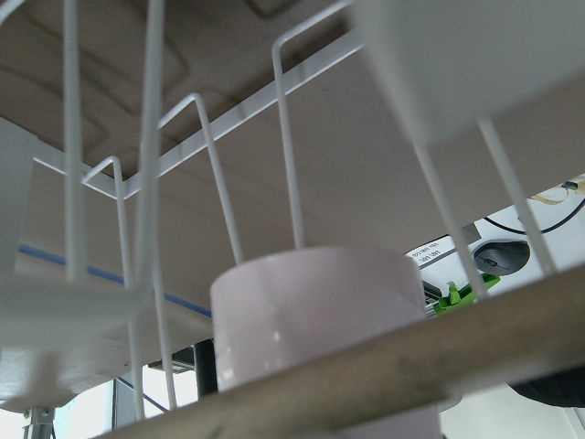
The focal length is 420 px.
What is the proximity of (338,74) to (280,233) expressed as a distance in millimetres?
158

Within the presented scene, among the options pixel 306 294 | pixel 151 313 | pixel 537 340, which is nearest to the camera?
pixel 537 340

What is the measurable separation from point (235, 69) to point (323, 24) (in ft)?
0.16

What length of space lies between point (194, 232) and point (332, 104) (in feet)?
0.49

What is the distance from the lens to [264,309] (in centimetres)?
9.0

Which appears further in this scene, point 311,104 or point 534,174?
point 534,174

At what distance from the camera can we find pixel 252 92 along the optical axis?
225mm

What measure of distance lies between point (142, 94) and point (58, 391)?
54.4 cm

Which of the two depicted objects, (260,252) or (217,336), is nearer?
(217,336)

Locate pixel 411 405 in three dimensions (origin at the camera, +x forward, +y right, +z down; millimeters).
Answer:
(69, 19, 31)

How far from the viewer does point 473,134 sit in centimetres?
29.3

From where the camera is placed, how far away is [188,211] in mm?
305

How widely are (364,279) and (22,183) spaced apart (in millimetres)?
187

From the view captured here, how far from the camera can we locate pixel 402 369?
0.223 ft

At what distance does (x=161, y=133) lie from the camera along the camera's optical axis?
239mm

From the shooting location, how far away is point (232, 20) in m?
0.19

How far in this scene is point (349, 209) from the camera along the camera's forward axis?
0.34m

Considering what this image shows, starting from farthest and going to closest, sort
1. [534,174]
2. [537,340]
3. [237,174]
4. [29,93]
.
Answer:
[534,174], [237,174], [29,93], [537,340]

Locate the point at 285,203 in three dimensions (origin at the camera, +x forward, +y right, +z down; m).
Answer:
(0.320, -0.006, -0.011)

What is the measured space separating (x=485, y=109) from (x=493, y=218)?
56.6cm

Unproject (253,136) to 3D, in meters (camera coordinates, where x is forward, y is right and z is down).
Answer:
(0.255, -0.024, -0.049)

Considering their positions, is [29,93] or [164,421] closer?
[164,421]

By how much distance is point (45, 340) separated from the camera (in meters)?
0.06
